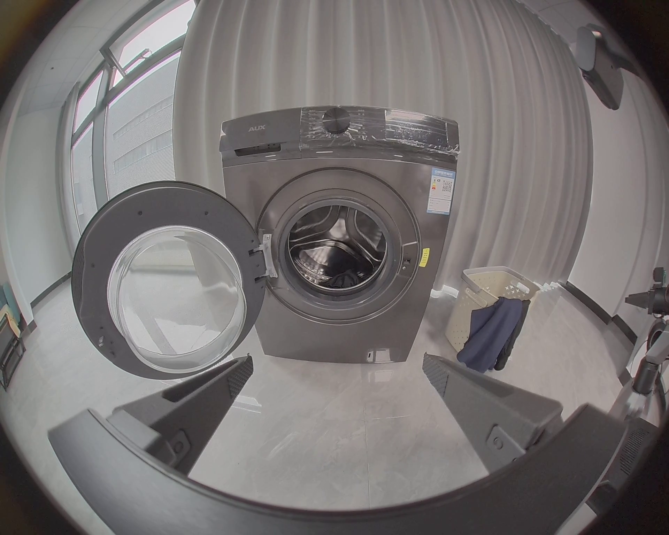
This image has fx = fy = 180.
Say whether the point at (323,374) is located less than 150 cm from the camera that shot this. yes
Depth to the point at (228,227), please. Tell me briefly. 35.6 cm from the camera.
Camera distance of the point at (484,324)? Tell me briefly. Estimated at 51.5 cm.
